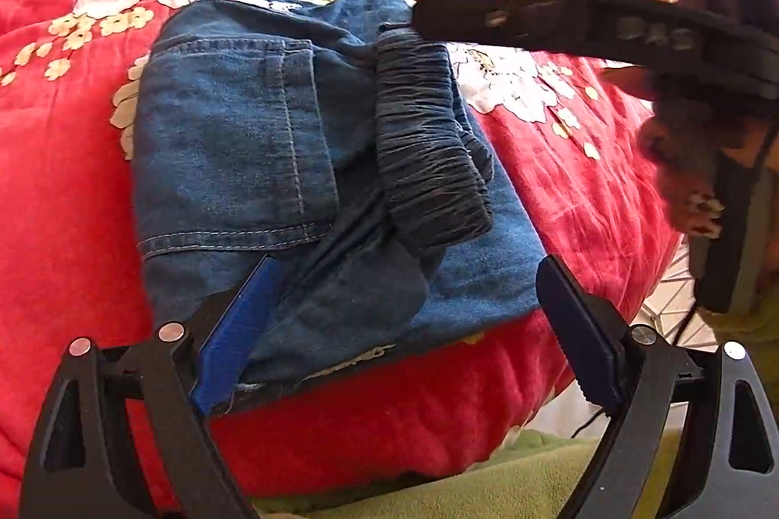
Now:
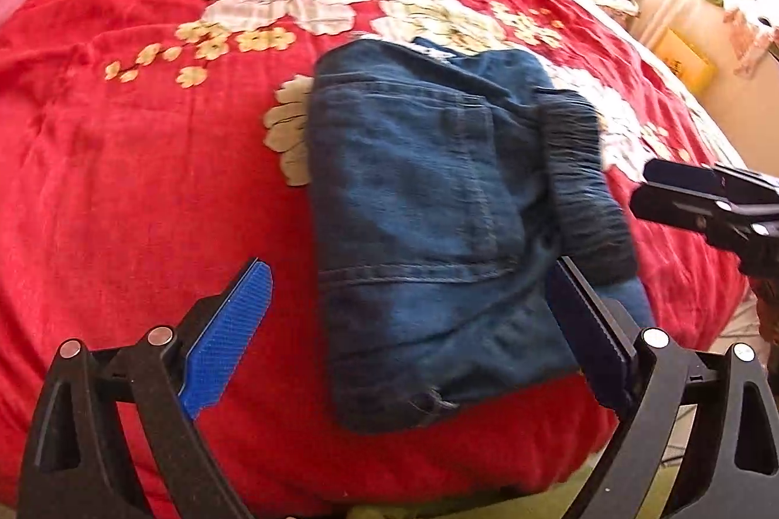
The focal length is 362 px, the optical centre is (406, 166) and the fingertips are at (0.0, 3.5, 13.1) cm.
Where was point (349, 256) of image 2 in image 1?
[150, 226]
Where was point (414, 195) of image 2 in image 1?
[217, 155]
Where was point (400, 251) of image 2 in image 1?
[197, 217]
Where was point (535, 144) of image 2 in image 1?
[369, 85]
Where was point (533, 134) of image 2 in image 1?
[368, 75]
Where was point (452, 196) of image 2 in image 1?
[259, 152]
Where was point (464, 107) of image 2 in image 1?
[286, 54]
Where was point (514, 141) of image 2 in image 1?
[347, 85]
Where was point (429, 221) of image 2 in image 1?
[231, 182]
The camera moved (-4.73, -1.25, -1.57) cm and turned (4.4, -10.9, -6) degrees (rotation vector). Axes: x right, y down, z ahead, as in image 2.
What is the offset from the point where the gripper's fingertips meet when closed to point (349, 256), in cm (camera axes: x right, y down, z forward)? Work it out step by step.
In image 1: (150, 226)
Lens distortion: too large to triangulate
Depth by eye ≈ 12.6 cm
Right of the camera ≈ -2.1 cm
Down from the camera ≈ 3.3 cm
Offset = (right, down, depth) - fingertips = (-2.1, 3.3, 12.6) - (0.0, 3.5, 13.1) = (-2.1, -0.2, -0.5) cm
Would closing now pinch that exact spot? maybe
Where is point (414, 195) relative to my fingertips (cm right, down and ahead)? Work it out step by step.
In image 1: (217, 155)
Lens distortion: too large to triangulate
Depth by eye ≈ 14.4 cm
Right of the camera = (x - centre x) * depth / focal length = (414 - 406) * 14.4 / 362 = 0.3 cm
Down from the camera = (y - centre y) * depth / focal length = (195 - 166) * 14.4 / 362 = 1.2 cm
Offset = (right, down, depth) - fingertips = (0.3, 1.2, 14.4) - (0.0, 3.5, 13.1) = (0.3, -2.3, 1.3) cm
Would closing now pinch that exact spot? no
